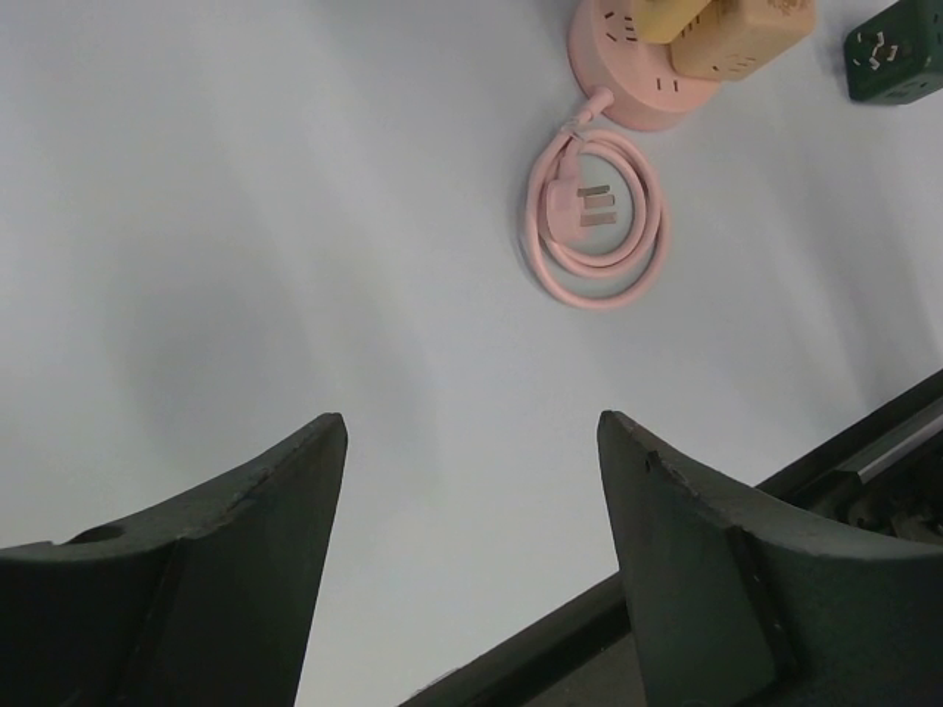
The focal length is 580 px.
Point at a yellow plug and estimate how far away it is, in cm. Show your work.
Location: (734, 37)
Opposite edges: (675, 40), (799, 40)
Apparent size = 799 − 675 = 124 px
True size ≈ 6.8 cm
Depth = focal length × true size / apparent size = 580 × 6.8 / 124 = 31.8 cm
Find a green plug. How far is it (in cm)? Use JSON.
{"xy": [895, 50], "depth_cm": 41.4}
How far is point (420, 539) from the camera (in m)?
0.321
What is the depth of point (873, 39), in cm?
42.6
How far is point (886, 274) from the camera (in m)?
0.450
